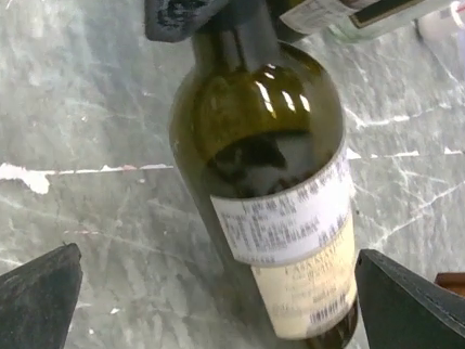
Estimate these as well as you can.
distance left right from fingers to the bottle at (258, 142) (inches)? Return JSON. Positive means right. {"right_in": 0.6}
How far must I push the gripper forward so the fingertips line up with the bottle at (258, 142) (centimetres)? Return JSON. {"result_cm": 4.5}
